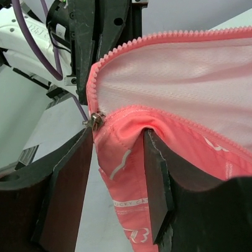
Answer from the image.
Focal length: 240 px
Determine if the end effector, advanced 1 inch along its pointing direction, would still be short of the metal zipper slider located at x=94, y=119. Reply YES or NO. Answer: NO
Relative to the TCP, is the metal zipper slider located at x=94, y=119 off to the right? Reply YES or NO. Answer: NO
